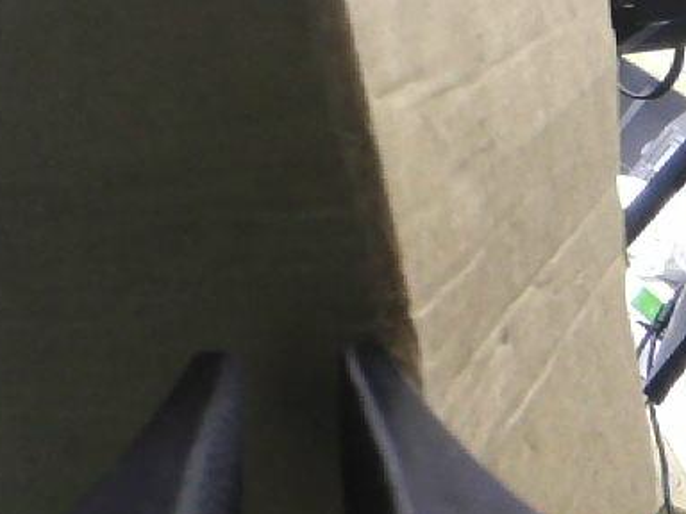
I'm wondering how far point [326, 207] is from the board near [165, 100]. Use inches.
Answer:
~1.0 in.
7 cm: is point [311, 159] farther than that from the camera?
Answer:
Yes.
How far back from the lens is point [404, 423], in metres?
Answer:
~0.095 m.
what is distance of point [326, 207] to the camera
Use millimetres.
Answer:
~114 mm.
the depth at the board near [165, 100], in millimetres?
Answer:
~114 mm.
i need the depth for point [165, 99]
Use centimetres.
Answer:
~11.4 cm.
